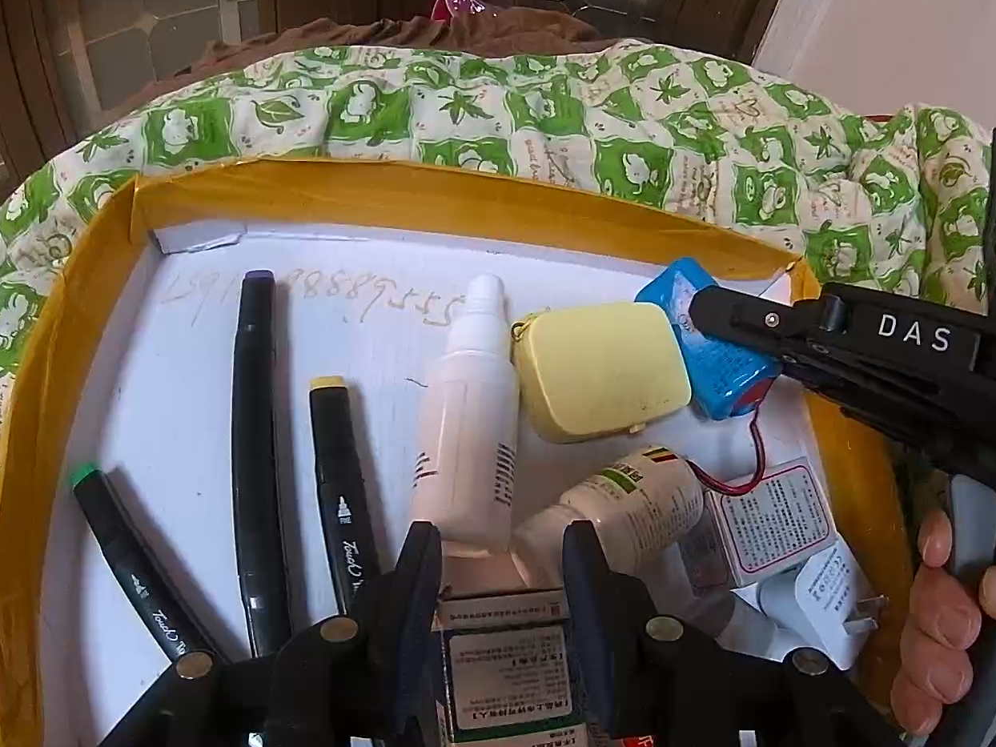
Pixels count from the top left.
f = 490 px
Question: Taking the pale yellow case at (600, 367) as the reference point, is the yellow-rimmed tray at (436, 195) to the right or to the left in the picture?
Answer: left

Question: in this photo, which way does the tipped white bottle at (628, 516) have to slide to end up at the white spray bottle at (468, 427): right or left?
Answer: left

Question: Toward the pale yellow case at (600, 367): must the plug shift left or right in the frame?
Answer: left

